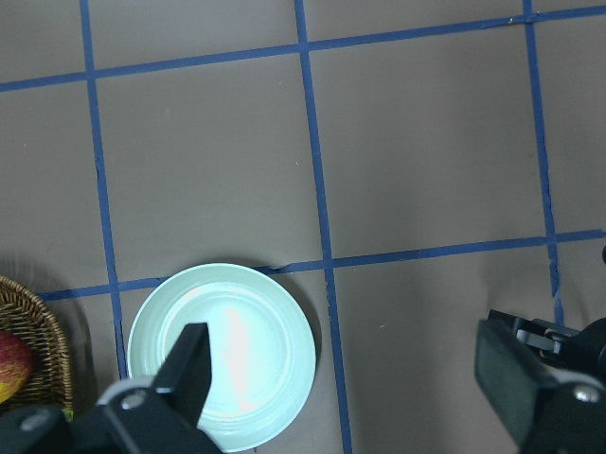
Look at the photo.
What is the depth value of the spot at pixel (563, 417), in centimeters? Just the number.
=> 9.2
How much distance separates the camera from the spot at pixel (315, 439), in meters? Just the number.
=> 0.483
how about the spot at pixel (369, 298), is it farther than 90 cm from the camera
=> no
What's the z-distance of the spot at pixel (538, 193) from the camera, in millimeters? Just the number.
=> 473
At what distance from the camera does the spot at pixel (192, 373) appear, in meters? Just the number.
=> 0.122
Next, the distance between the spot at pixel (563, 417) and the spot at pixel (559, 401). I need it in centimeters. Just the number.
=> 0.8
